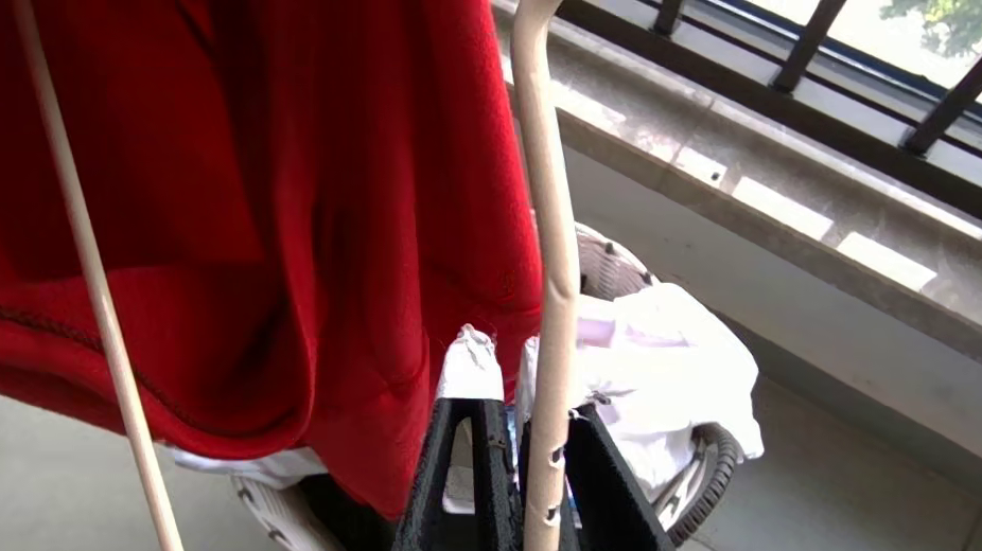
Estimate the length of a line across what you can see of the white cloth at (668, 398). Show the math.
Real size: about 13.4 cm
Edges: (626, 295), (692, 456)
Size in pixels = sqrt((692 - 626)^2 + (456 - 295)^2) = 174 px
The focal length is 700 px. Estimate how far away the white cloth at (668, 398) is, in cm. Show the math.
Distance = focal length * real size / size in pixels = 700 * 13.4 / 174 = 53.9 cm
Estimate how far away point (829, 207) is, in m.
0.66
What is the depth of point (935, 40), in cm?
58.3
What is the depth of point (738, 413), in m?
0.50
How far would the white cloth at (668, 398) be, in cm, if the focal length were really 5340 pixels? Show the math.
Distance = focal length * real size / size in pixels = 5340 * 13.4 / 174 = 411.2 cm
